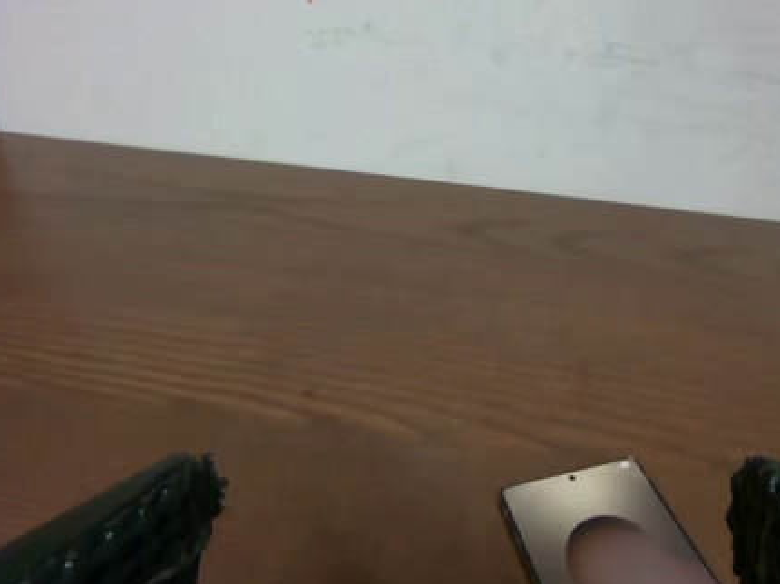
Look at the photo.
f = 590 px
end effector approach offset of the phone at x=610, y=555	0.107 m
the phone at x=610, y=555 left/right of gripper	right
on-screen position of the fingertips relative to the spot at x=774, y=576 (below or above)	above
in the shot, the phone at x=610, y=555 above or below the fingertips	below
